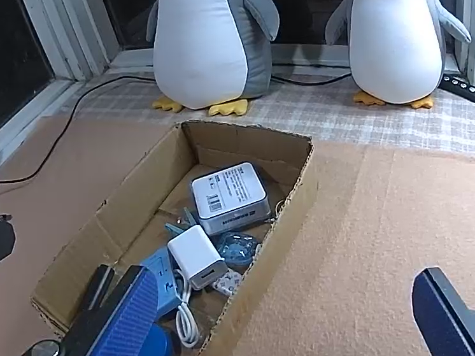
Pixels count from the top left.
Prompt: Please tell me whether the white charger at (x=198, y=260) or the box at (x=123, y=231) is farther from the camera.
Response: When the white charger at (x=198, y=260) and the box at (x=123, y=231) are compared by camera distance, the farther is the box.

